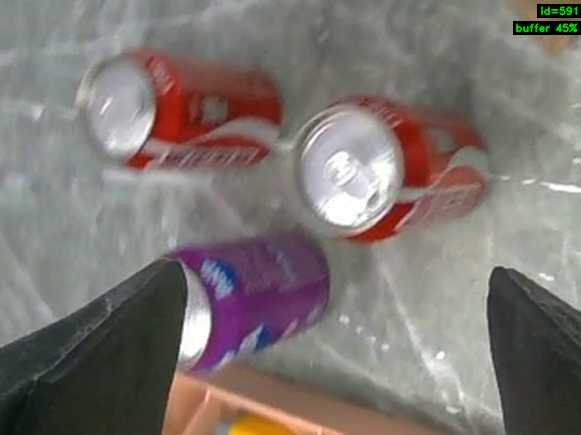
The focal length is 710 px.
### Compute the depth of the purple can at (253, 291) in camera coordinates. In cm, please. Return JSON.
{"result_cm": 36.7}

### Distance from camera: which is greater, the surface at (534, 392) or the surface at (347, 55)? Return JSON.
{"result": "surface at (347, 55)"}

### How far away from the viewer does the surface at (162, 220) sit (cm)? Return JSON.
{"result_cm": 51.0}

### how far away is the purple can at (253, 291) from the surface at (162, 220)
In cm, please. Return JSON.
{"result_cm": 16.3}

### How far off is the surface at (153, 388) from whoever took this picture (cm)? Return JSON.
{"result_cm": 13.4}

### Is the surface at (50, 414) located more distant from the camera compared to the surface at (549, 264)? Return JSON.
{"result": false}

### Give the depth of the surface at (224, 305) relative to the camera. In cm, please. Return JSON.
{"result_cm": 35.1}

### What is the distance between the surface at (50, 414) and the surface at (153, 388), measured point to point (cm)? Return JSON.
{"result_cm": 4.3}

